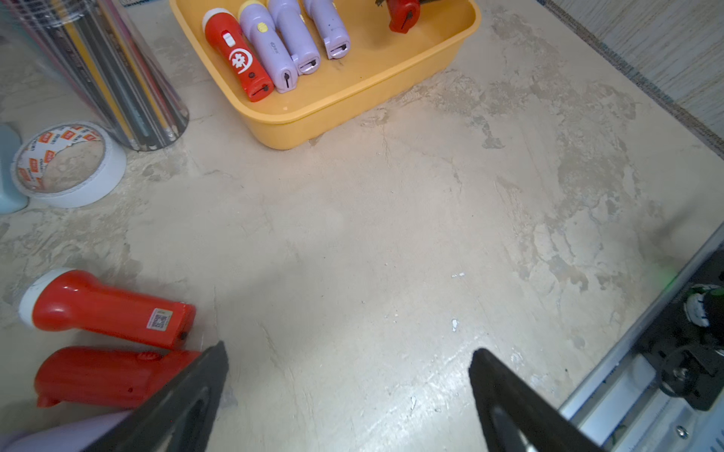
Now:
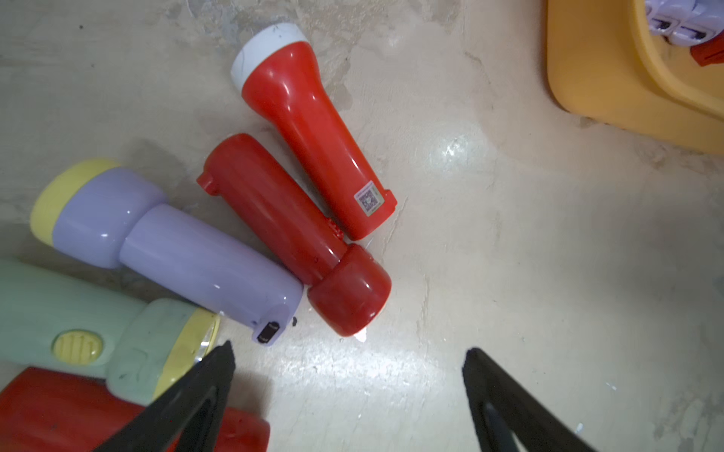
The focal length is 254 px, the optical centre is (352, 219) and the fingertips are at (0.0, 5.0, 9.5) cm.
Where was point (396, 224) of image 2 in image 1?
[216, 308]
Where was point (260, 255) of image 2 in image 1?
[96, 417]
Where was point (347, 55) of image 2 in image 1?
[124, 241]
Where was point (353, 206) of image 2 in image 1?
[149, 333]
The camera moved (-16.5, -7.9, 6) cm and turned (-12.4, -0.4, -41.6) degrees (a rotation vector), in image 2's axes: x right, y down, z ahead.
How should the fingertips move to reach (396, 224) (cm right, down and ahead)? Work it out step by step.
In image 1: (216, 308)
Lens distortion: small
With the camera's turn undone = (216, 308) rotated by (12.4, 0.4, 41.6) degrees = (214, 146)
Shift in x = 214 − 396 = -182 px
Pixels from centre = 214 − 352 = -138 px
Depth = (focal length × move right − pixels from centre × move ahead) ÷ shift = (254 × (-16.5) − (-138) × 6) ÷ (-182) = (-4191 − (-828)) ÷ (-182) = -3363 ÷ (-182) = 18.5 cm
Right of the camera = (x − centre x) × depth ÷ focal length = (396 − 352) × 18.5 ÷ 254 = 3.2 cm
Down from the camera = (y − centre y) × depth ÷ focal length = (224 − 219) × 18.5 ÷ 254 = 0.4 cm
Offset = (right, down, depth) − fingertips = (3.2, 0.4, 18.5) − (0.0, 5.0, 9.5) = (3.2, -4.6, 9.0) cm
Between the fingers? no
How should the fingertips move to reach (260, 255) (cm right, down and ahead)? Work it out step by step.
In image 1: (96, 417)
Lens distortion: small
With the camera's turn undone = (96, 417) rotated by (12.4, 0.4, 41.6) degrees = (69, 149)
Shift in x = 69 − 260 = -191 px
Pixels from centre = 69 − 352 = -283 px
Depth = (focal length × move right − pixels from centre × move ahead) ÷ shift = (254 × (-16.5) − (-283) × 6) ÷ (-191) = (-4191 − (-1698)) ÷ (-191) = -2493 ÷ (-191) = 13.1 cm
Right of the camera = (x − centre x) × depth ÷ focal length = (260 − 352) × 13.1 ÷ 254 = -4.7 cm
Down from the camera = (y − centre y) × depth ÷ focal length = (255 − 219) × 13.1 ÷ 254 = 1.9 cm
Offset = (right, down, depth) − fingertips = (-4.7, 1.9, 13.1) − (0.0, 5.0, 9.5) = (-4.7, -3.1, 3.6) cm
Between the fingers? no
